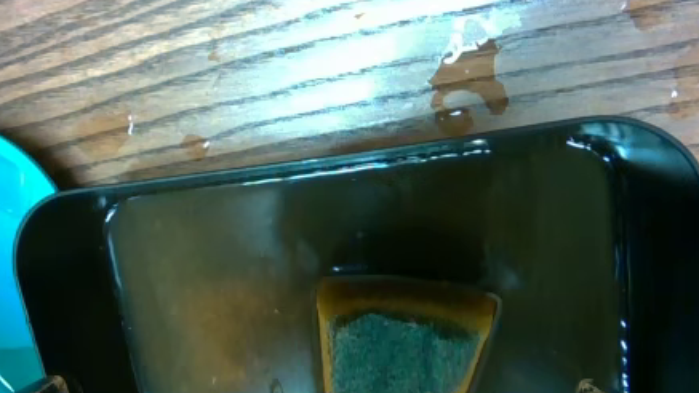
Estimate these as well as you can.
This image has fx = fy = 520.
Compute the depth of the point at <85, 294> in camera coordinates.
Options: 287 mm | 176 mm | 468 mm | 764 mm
176 mm
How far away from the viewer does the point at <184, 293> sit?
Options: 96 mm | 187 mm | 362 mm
187 mm
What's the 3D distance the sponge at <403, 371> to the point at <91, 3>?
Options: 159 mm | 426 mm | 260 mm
159 mm
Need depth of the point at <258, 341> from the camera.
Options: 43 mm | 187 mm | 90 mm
187 mm
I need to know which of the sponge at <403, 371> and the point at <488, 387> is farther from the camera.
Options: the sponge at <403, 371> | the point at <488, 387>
the point at <488, 387>
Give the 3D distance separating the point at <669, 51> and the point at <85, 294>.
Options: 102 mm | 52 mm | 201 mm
201 mm
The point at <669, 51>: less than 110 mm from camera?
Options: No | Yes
No
